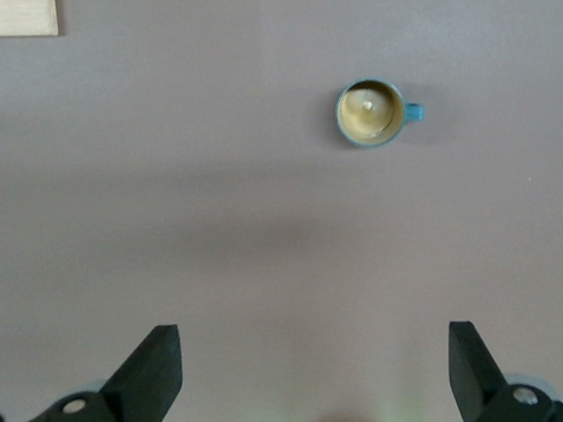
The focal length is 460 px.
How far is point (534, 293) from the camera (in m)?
0.666
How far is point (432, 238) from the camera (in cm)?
65.7
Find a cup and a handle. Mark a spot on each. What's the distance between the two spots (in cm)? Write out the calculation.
Cup: pixel (374, 110), depth ≈ 62.8 cm
Handle: pixel (414, 110), depth ≈ 61.1 cm
Offset in the image plane ≈ 5.2 cm
Depth offset = 62.8 - 61.1 = 1.7 cm
Distance = √(offset in the image plane² + depth offset²) = √(5.2² + 1.7²) = 5.5 cm
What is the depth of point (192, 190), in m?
0.654
